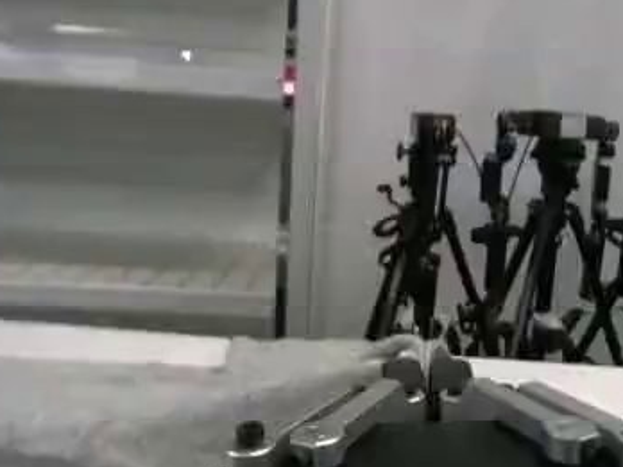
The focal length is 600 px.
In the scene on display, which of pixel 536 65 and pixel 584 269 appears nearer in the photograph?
pixel 584 269

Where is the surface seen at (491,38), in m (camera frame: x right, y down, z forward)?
(0.474, -0.514, 1.516)

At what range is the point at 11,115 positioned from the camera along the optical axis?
1422 millimetres

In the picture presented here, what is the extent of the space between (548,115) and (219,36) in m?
0.749

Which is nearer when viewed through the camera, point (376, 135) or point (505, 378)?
point (505, 378)

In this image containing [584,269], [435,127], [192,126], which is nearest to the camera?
[435,127]

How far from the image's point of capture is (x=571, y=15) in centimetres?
149.3

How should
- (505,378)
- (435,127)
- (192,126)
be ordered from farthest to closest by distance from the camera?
(192,126) → (435,127) → (505,378)

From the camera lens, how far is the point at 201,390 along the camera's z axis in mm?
517

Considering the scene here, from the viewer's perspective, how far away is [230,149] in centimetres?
138.7

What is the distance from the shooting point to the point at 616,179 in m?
1.482

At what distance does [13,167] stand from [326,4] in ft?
2.605

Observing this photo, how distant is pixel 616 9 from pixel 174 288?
1317 millimetres

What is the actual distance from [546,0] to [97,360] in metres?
1.417

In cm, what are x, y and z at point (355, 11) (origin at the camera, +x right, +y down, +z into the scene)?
(11.5, -55.9, 150.8)

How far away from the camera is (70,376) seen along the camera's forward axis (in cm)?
54.6

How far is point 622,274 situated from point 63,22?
53.31 inches

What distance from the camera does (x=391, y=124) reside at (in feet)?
5.054

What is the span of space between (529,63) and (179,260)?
1015 millimetres

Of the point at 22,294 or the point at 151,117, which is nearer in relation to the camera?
the point at 22,294

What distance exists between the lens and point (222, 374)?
1.851 feet

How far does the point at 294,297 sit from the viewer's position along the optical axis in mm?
1446

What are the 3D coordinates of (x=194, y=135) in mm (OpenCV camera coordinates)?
(-254, -218, 1390)
